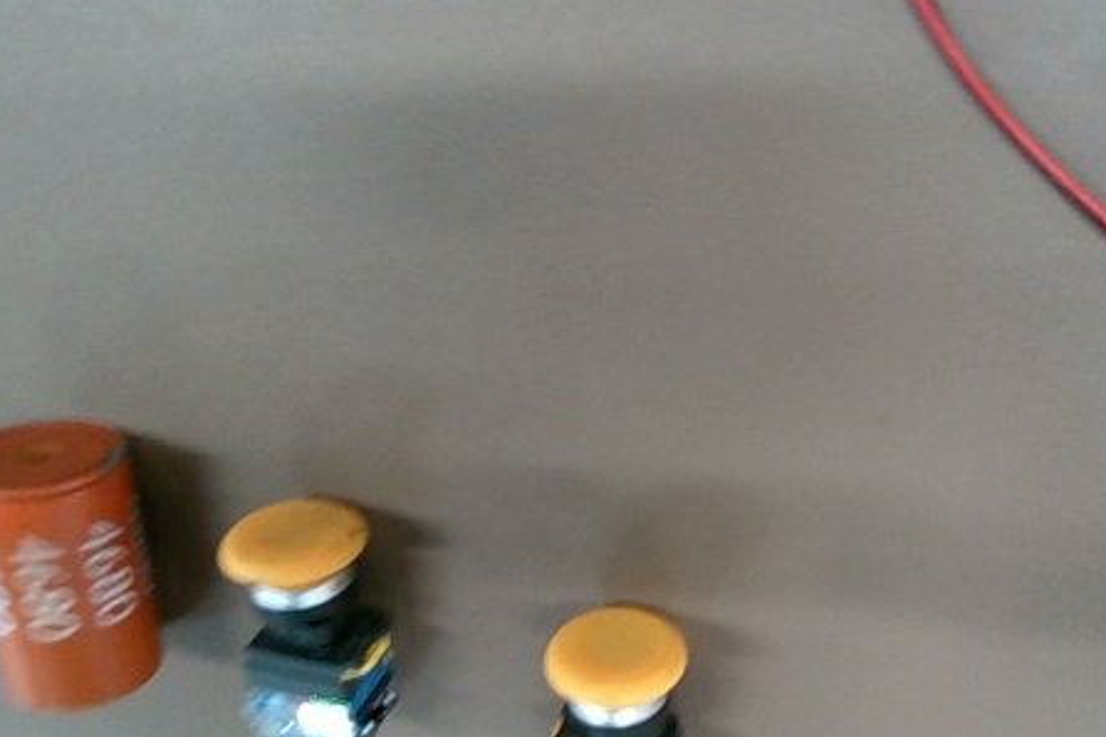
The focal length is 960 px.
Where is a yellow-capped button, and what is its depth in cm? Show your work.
Position in the image: (612, 659)
Opposite edges: (545, 657), (686, 657)
Apparent span = 686 - 545 = 141 px
Real span: about 3.9 cm
Distance = focal length * real span / apparent span = 960 * 3.9 / 141 = 26.6 cm
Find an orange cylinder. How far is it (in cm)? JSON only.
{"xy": [40, 493], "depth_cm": 26.5}
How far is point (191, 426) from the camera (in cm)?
28.9
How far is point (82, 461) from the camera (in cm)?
27.8
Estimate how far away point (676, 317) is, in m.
0.240
